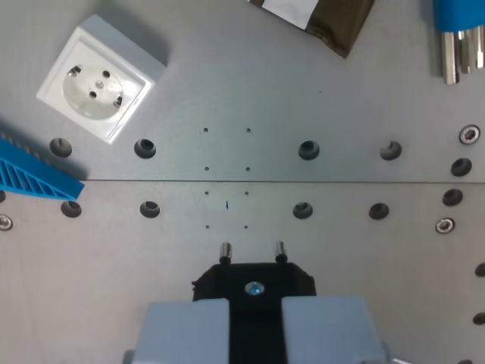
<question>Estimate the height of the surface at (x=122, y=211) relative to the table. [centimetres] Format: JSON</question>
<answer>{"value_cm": 0.0}</answer>
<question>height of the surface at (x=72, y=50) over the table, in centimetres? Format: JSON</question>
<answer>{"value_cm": 4.9}</answer>
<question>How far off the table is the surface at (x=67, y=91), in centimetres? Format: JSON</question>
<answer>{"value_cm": 4.7}</answer>
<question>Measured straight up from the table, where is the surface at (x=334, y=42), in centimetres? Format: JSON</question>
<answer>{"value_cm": 2.3}</answer>
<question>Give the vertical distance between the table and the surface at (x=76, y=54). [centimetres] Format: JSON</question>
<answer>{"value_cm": 4.9}</answer>
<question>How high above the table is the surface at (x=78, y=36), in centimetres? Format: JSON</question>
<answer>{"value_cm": 4.7}</answer>
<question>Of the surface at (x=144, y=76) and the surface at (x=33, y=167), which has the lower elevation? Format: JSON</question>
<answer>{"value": "surface at (x=33, y=167)"}</answer>
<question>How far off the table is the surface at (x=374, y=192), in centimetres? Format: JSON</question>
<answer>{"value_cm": 0.0}</answer>
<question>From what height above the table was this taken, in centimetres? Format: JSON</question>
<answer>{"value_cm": 36.3}</answer>
